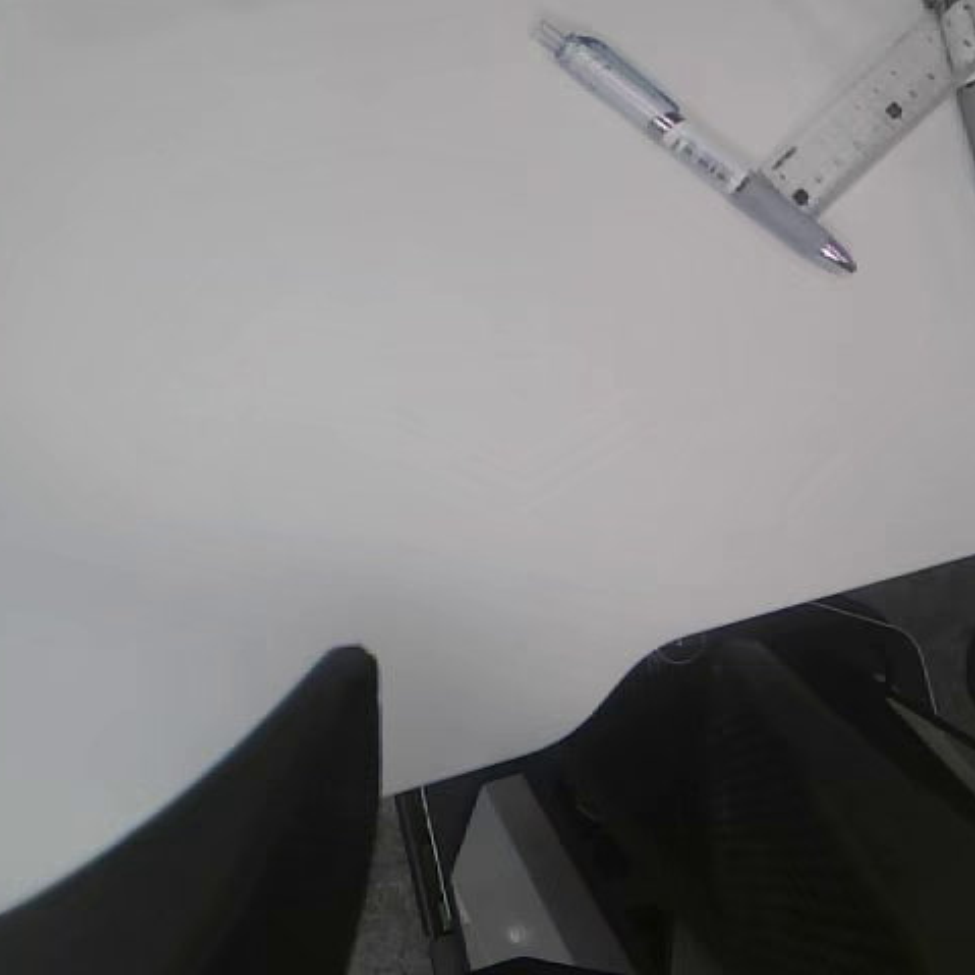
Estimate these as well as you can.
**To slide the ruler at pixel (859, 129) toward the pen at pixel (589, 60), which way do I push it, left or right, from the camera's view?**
left

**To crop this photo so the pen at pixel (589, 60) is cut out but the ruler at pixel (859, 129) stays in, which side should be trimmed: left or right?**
left

